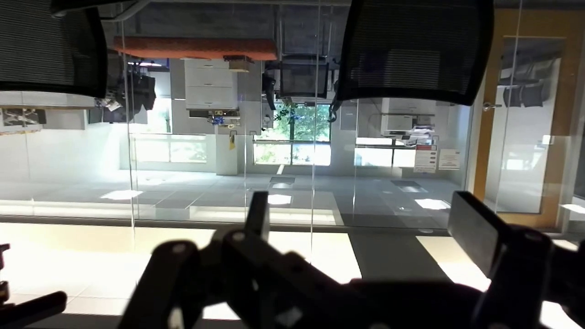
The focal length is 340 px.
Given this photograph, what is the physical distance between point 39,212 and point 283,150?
3.26 meters

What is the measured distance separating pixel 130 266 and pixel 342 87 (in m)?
3.13

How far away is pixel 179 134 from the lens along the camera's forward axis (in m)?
4.72

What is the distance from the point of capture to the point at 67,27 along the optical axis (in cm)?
126.2

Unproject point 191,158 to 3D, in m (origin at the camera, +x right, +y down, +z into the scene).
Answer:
(-1.468, -0.089, 4.767)

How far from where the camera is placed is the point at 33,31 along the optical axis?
3.959 ft

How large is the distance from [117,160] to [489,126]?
15.747 ft

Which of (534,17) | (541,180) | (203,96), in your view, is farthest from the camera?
(203,96)

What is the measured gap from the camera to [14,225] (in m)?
3.99

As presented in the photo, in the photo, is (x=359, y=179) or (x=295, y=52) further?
(x=359, y=179)

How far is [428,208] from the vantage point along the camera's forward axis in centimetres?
430.2

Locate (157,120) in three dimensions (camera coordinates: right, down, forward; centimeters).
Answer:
(-192.2, -62.4, 468.9)

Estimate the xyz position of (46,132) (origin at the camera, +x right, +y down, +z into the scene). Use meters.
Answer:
(-3.240, -0.427, 4.378)

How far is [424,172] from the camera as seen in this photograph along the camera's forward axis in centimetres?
428.3

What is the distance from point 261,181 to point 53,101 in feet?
9.19

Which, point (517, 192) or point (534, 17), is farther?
point (517, 192)

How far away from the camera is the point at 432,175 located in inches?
168.20

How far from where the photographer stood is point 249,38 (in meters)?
3.57

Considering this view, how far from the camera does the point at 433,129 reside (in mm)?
4205

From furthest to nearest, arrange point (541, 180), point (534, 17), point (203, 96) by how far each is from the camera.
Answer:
1. point (203, 96)
2. point (541, 180)
3. point (534, 17)

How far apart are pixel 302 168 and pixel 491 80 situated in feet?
8.05

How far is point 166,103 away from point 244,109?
1.09 m

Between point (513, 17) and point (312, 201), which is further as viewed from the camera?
point (312, 201)
